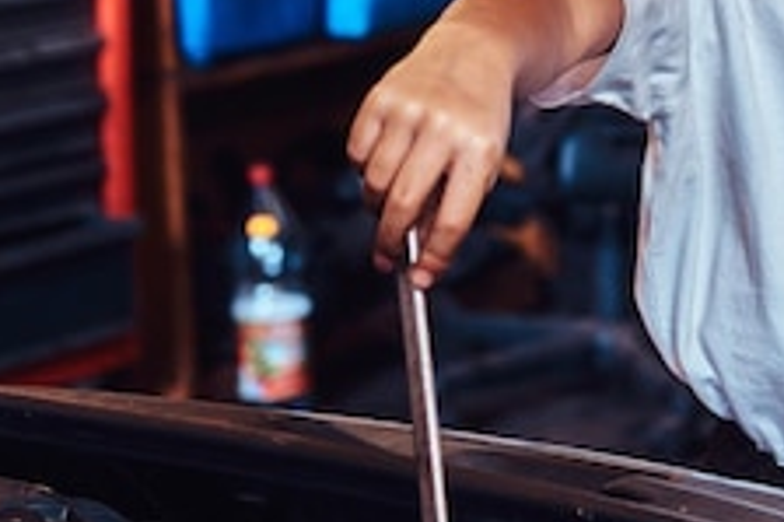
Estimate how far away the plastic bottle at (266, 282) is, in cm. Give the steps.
Edge pixels: (271, 165), (271, 404)
Actual size ≈ 38.7 cm
Size in pixels = 404 − 165 = 239 px
Focal length ≈ 2880 px
Distance from the camera = focal length × actual size ÷ size in pixels = 2880 × 38.7 ÷ 239 = 466.3 cm
